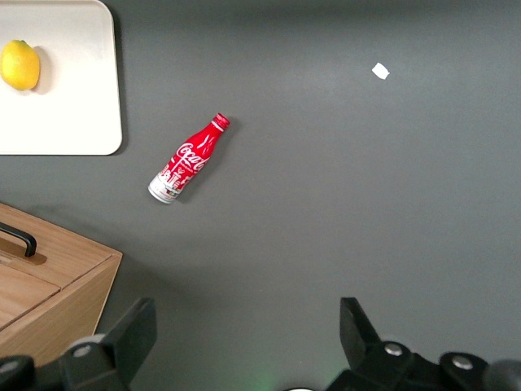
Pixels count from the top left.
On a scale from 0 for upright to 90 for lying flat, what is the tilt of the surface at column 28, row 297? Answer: 1 deg.
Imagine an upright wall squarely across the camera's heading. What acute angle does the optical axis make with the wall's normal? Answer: 80 deg.
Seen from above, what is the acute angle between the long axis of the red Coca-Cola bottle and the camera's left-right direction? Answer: 47 deg.
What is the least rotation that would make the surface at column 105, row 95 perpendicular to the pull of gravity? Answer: 1 deg.
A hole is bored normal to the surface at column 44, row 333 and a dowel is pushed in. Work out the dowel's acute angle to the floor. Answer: 0 deg.
